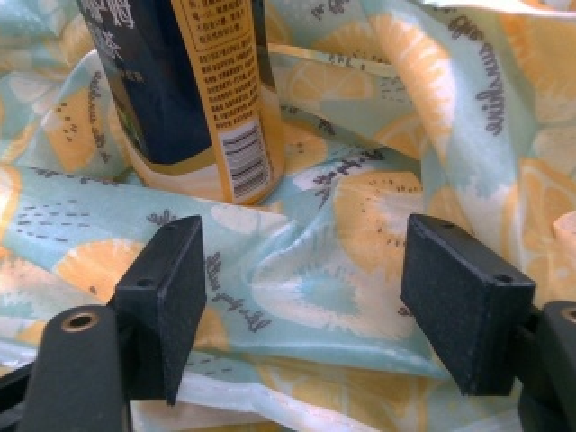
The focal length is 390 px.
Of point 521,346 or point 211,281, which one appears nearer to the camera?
point 521,346

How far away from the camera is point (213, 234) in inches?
4.61

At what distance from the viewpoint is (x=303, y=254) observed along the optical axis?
123 mm

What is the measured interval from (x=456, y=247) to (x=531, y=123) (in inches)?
1.81

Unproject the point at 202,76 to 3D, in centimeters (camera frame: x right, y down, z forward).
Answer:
(-2.4, -3.9, 10.9)

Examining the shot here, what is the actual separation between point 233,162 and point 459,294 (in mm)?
83

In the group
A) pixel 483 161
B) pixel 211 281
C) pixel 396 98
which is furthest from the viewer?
pixel 396 98

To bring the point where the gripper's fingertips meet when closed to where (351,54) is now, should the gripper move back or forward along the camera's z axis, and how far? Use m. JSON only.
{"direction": "forward", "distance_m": 0.028}

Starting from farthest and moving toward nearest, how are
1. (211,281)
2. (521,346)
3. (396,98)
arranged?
(396,98) → (211,281) → (521,346)

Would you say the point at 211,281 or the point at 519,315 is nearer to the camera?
the point at 519,315

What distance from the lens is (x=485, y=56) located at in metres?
0.10

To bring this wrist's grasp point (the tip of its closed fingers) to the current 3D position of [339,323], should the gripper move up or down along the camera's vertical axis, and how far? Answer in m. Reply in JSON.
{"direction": "down", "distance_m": 0.024}

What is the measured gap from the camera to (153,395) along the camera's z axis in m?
0.07

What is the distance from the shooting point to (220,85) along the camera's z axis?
11.3 centimetres

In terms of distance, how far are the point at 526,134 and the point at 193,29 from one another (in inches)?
3.48

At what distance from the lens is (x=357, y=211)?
131 millimetres

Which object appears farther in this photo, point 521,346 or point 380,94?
point 380,94

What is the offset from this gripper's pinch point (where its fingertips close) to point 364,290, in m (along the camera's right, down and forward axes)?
(0.019, 0.016, 0.005)

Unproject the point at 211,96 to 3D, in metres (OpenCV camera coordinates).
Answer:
(-0.023, -0.035, 0.114)

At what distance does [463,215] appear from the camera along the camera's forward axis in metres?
0.09

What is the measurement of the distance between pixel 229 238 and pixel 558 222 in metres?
0.09

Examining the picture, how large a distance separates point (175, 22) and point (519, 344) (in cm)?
10.3

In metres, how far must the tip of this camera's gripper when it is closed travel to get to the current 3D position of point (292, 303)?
0.02

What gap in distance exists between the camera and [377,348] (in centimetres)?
10.7

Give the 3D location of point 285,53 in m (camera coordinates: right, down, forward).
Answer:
(-0.001, -0.060, 0.143)

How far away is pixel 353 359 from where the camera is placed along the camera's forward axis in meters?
0.10

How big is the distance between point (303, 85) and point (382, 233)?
64 millimetres
